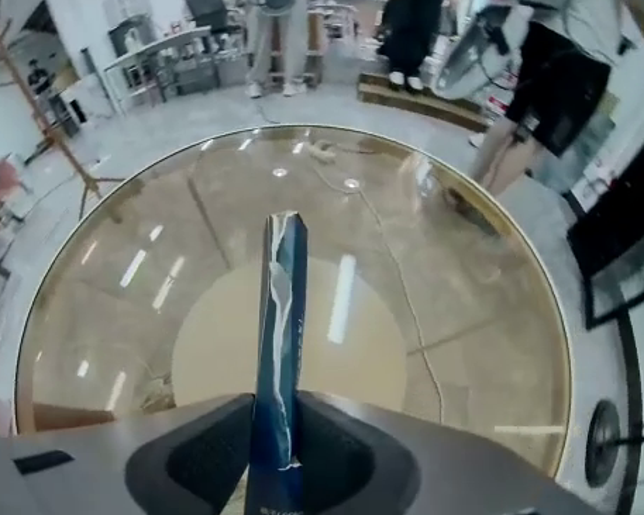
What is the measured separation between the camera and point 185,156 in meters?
0.28

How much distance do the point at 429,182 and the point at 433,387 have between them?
526 millimetres

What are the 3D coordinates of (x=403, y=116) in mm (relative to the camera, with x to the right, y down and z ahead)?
(709, -1175, 1617)

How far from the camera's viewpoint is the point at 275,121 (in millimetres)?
1405

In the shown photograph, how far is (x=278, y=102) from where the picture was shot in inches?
67.08

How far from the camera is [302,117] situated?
1.46m

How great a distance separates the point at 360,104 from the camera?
1.70 m

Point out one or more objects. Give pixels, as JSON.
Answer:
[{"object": "long dark blue wrapper", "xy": [283, 338]}]

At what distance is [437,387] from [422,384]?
0.161 ft

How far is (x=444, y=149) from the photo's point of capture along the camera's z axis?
130.9 cm

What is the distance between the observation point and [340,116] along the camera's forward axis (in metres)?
1.50

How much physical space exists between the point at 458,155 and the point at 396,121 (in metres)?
0.53

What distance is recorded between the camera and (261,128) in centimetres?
29.3

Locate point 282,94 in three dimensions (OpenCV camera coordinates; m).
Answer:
(-0.324, -1.646, 1.859)
